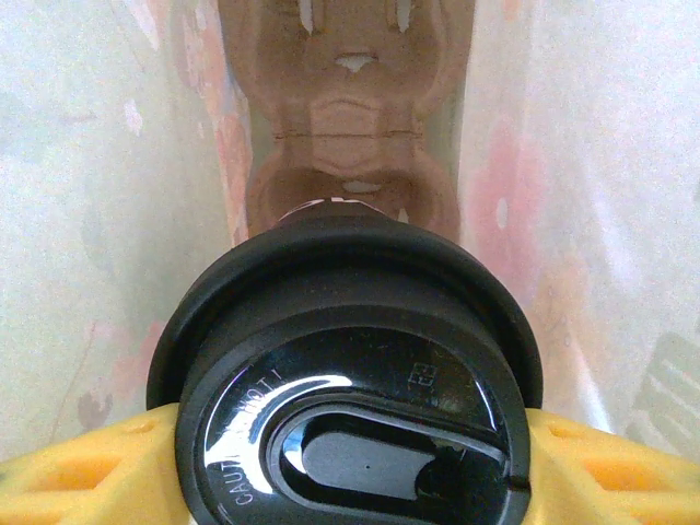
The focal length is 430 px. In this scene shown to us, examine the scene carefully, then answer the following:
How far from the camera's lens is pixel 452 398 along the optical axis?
0.075m

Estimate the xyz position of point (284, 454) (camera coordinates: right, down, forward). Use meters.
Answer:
(-0.012, 0.034, 0.077)

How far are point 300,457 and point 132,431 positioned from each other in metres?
0.032

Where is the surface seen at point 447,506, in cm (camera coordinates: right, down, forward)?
(1.8, 4.5, 7.9)

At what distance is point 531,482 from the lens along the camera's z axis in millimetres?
73

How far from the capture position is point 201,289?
8.4cm

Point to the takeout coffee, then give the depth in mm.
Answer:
(345, 361), 72 mm

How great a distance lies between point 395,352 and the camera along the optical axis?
0.072 meters

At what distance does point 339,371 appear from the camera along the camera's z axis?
7.3 cm

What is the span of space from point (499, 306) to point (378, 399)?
0.034m

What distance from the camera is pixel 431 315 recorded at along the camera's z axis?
0.228 feet

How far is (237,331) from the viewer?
7.3 cm

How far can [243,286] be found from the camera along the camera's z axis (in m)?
0.084

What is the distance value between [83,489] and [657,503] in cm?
8.3
